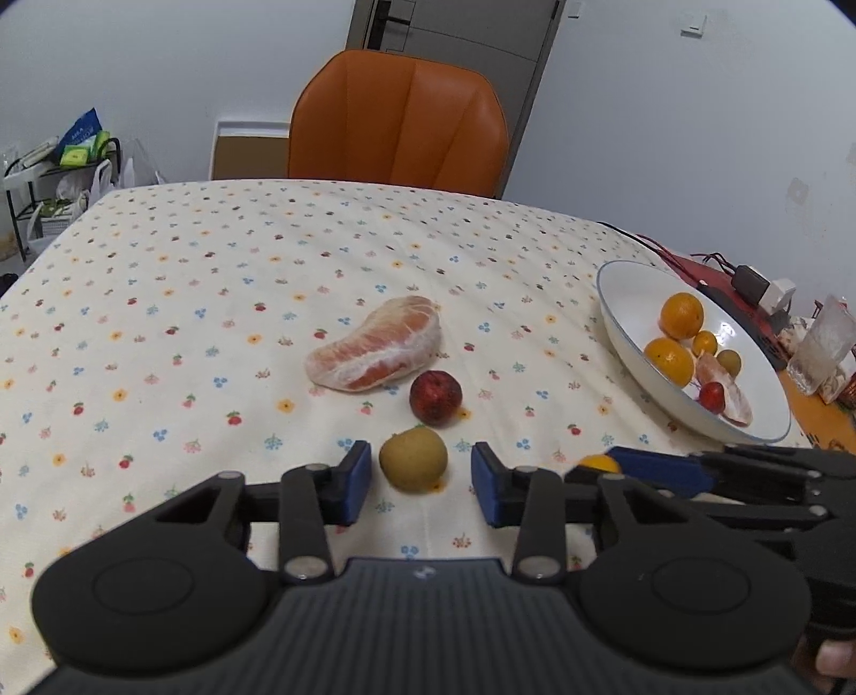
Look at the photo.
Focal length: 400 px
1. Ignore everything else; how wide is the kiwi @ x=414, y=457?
I'd estimate 27 millimetres.
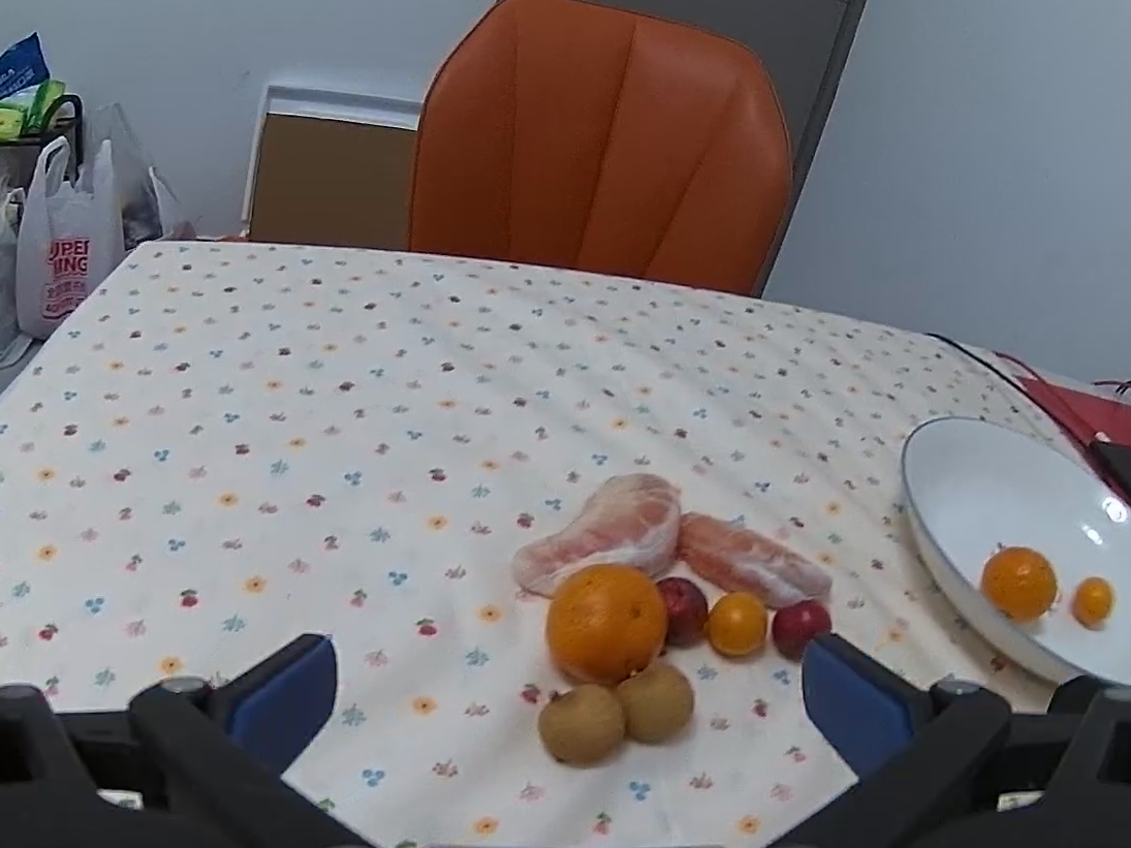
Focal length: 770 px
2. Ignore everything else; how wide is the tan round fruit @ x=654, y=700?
I'd estimate 25 millimetres.
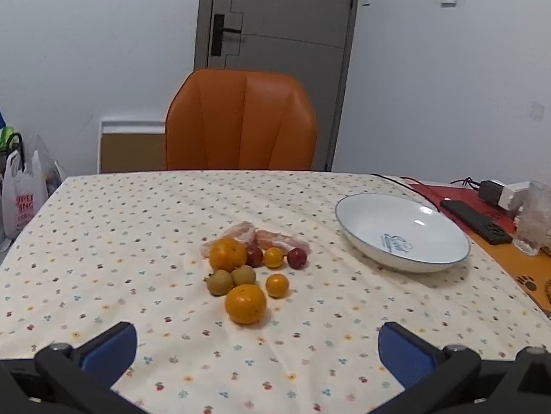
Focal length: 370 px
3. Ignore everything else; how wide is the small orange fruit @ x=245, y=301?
I'd estimate 40 millimetres.
